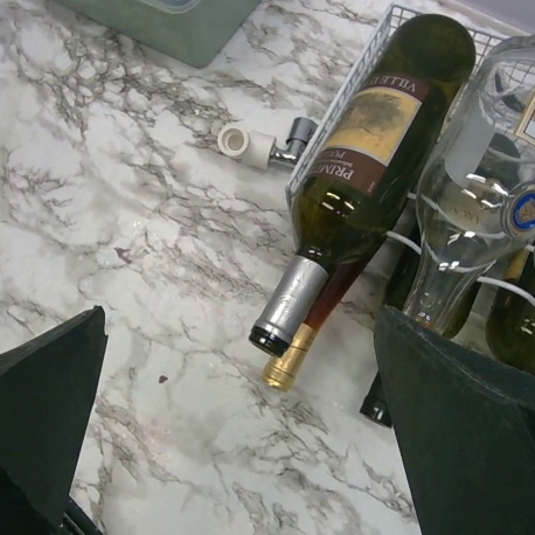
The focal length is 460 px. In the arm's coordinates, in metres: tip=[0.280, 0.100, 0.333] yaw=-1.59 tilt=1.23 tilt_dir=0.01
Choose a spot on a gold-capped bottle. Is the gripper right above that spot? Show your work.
Gold-capped bottle: pixel (290, 366)
Where the gripper would land: (285, 389)
Offset right in the picture ≈ 0.006 m
Offset up in the picture ≈ 0.019 m
Picture right, in the arm's axes = (cos(yaw), sin(yaw)) = (cos(-1.59), sin(-1.59)) = (-0.019, -1.000)
Picture up, in the arm's axes = (-sin(yaw), cos(yaw)) = (1.000, -0.019)
Move = offset right × picture right + offset up × picture up = 0.006 × (-0.019, -1.000) + 0.019 × (1.000, -0.019) = (0.019, -0.006) m
New position = tip + move = (0.280, 0.100) + (0.019, -0.006) = (0.299, 0.094) m
Length of the move = √(0.019² + (-0.006)²) = 0.01992 m
Lined up (within 0.02 m)? 0.01992 < 0.02, so yes
